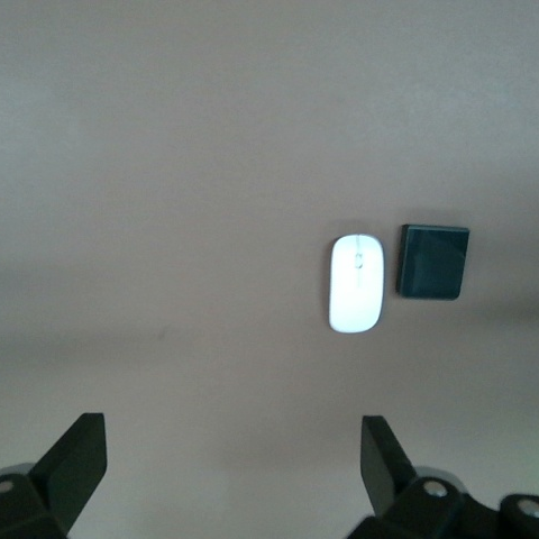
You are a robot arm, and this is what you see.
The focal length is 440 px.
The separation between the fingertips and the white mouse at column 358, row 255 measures 0.340 m.
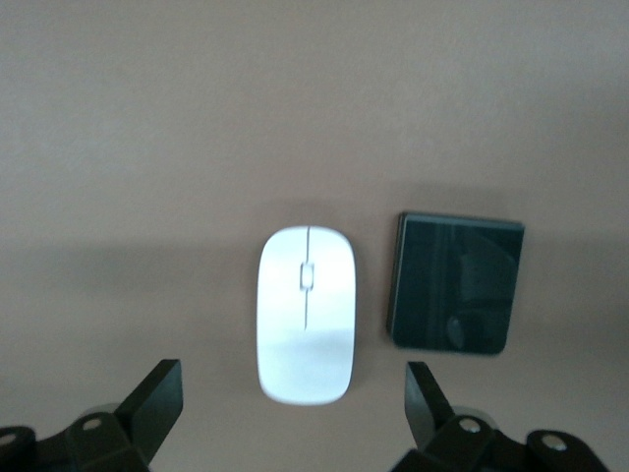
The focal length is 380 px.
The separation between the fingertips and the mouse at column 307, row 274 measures 0.069 m.
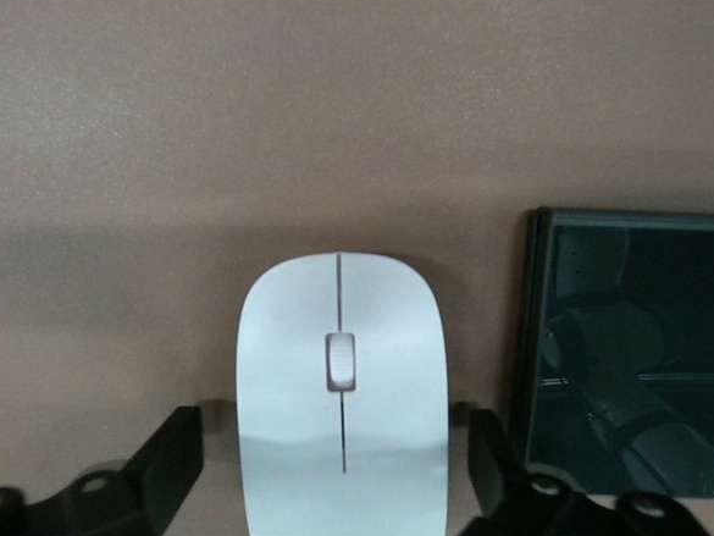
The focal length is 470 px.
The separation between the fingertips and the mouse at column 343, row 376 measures 0.052 m.
